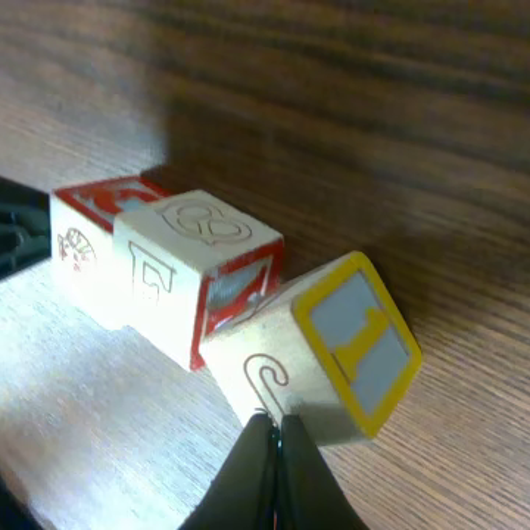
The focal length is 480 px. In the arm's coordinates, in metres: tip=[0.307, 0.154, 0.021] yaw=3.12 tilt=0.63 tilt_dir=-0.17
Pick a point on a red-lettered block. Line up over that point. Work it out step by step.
Red-lettered block: at (89, 205)
Going straight down, the gripper lands at: (354, 365)
Gap right in the image ≈ -0.069 m
Gap up in the image ≈ 0.036 m
Image right, in the arm's axes = (cos(yaw), sin(yaw)) = (cos(3.12), sin(3.12)) = (-1.000, 0.022)
Image up, in the arm's axes = (-sin(yaw), cos(yaw)) = (-0.022, -1.000)
Move = gap right × image right + gap up × image up = -0.069 × (-1.000, 0.022) + 0.036 × (-0.022, -1.000) = (0.068, -0.038) m
New position = tip + move = (0.307, 0.154) + (0.068, -0.038) = (0.375, 0.116) m
Distance to move = √(0.068² + (-0.038)²) = 0.078 m
Lined up before moving (within 0.02 m)? 0.078 ≥ 0.02, so no
